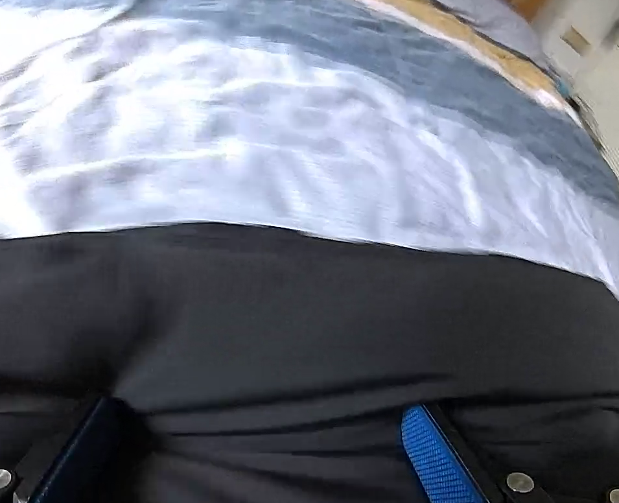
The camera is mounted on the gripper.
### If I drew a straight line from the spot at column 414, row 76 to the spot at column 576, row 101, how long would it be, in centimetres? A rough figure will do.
152

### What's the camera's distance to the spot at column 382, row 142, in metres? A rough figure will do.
0.36

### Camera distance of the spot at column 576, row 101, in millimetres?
1445

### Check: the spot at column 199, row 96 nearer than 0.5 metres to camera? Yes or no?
yes

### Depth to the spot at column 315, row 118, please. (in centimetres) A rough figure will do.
34

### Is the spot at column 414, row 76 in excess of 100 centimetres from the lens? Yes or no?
no

